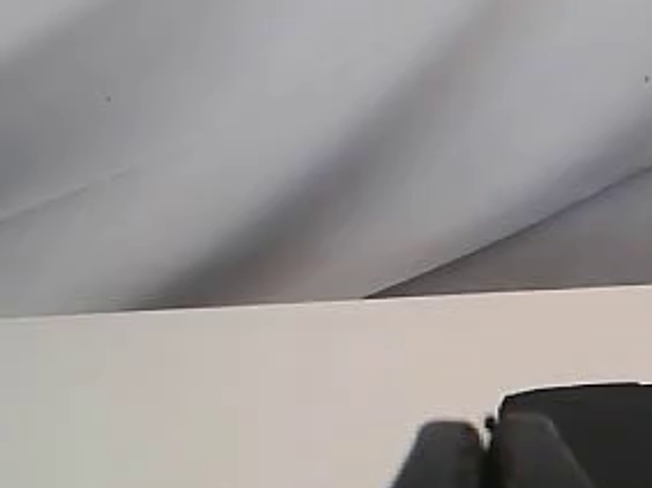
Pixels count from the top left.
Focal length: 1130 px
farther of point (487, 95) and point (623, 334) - Point (487, 95)
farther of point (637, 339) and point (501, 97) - Point (501, 97)
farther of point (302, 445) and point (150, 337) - Point (150, 337)
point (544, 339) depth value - 0.626 meters
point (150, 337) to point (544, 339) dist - 0.228 meters
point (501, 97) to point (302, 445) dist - 0.401 meters
